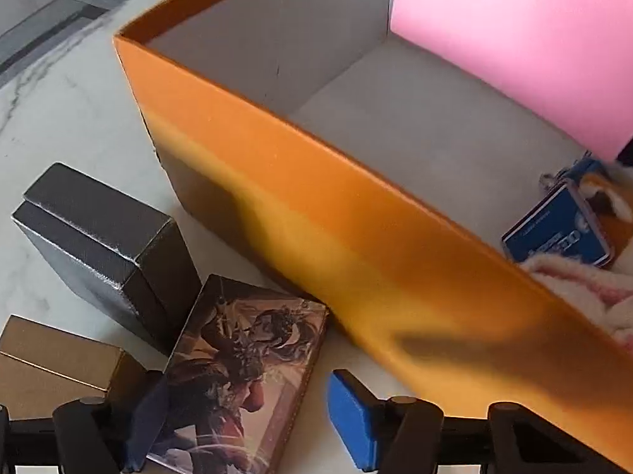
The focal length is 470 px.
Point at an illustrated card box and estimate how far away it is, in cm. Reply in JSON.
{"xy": [242, 390], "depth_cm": 17.9}
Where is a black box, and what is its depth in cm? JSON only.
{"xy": [110, 251], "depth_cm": 15.9}
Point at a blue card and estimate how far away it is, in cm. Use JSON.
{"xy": [558, 232], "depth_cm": 16.8}
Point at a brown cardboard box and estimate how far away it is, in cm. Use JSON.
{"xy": [47, 371], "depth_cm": 15.7}
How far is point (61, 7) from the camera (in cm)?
128.9
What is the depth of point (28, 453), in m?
0.09
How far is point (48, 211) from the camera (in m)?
0.17
